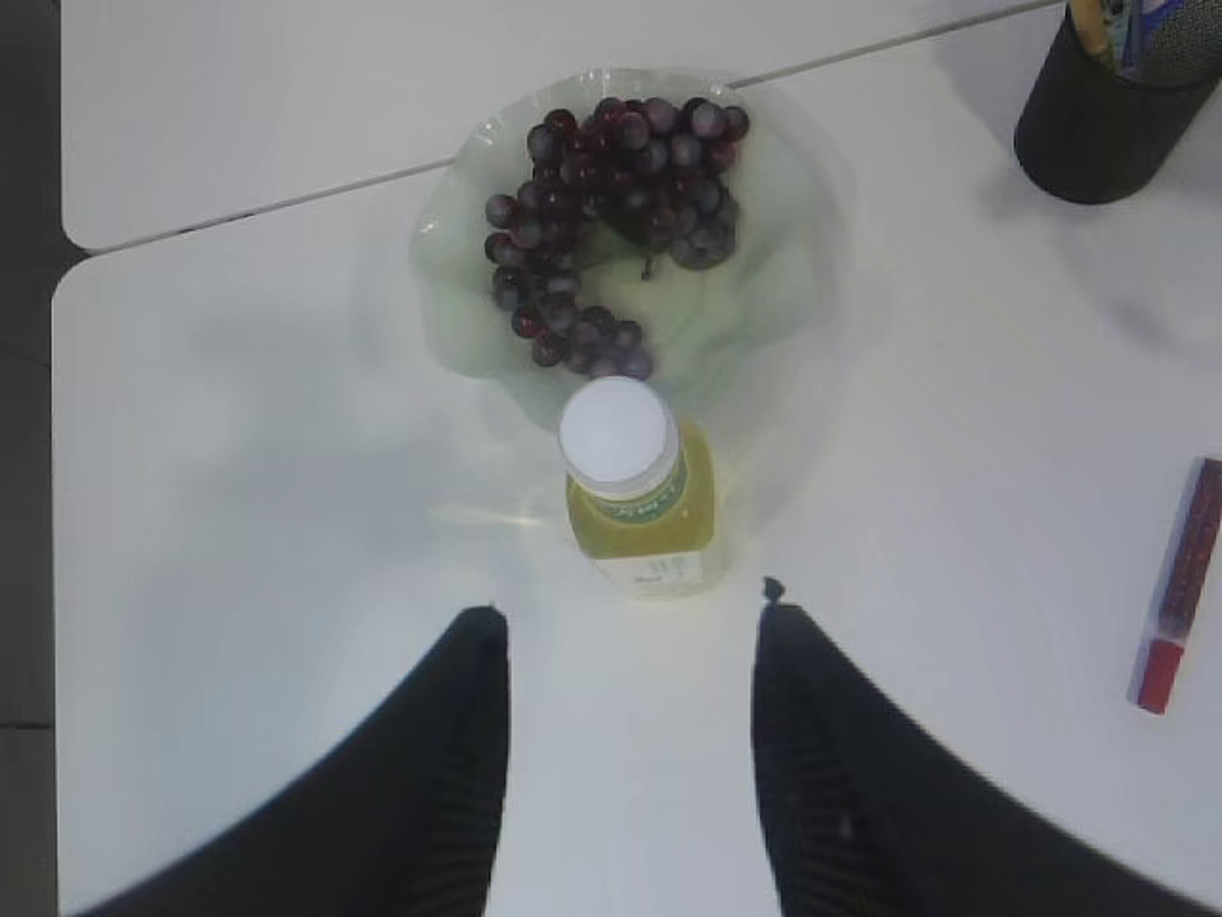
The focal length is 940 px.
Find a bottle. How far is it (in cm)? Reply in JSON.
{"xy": [642, 501], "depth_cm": 33.8}
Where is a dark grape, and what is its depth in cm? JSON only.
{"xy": [545, 148], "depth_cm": 51.4}
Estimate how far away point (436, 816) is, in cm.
8.1
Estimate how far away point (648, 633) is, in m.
0.50
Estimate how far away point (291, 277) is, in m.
0.60
